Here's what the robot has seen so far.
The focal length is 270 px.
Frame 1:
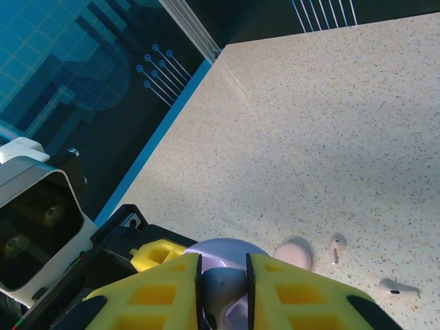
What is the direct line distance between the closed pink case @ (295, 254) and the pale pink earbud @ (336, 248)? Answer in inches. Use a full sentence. The direct distance between the closed pink case @ (295, 254) and the pale pink earbud @ (336, 248) works out to 1.9 in.
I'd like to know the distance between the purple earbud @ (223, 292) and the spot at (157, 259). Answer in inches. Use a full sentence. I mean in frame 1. distance from the purple earbud @ (223, 292) to the spot at (157, 259) is roughly 2.7 in
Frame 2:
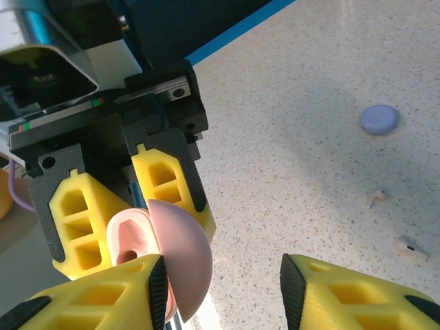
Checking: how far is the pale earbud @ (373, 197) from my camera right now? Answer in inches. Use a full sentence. Along the camera's viewing axis, the pale earbud @ (373, 197) is 13.7 in out.
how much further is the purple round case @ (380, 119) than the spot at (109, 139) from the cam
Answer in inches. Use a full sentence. Taking the spot at (109, 139) as the reference, the purple round case @ (380, 119) is farther away by 10.0 in.
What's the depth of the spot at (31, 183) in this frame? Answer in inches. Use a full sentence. In this image, the depth of the spot at (31, 183) is roughly 4.6 in.
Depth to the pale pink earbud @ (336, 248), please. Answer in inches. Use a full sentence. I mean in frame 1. The distance from the camera to the pale pink earbud @ (336, 248) is 12.6 in.
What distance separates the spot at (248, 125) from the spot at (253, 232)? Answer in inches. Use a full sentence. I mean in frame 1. A straight line from the spot at (248, 125) to the spot at (253, 232) would be 8.7 in long.
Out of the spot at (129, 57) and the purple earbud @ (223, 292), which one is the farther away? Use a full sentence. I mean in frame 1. In terms of distance to the camera, between the spot at (129, 57) and the purple earbud @ (223, 292) the larger belongs to the spot at (129, 57).
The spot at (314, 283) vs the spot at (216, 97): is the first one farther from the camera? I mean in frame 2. No
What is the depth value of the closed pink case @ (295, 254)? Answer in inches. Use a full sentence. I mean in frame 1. Along the camera's viewing axis, the closed pink case @ (295, 254) is 13.0 in out.
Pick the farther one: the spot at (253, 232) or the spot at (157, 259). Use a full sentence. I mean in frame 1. In terms of distance to the camera, between the spot at (253, 232) and the spot at (157, 259) the larger belongs to the spot at (253, 232).
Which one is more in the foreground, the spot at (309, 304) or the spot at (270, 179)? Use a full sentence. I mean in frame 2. Comparing the spot at (309, 304) with the spot at (270, 179), the nearer to the camera is the spot at (309, 304).
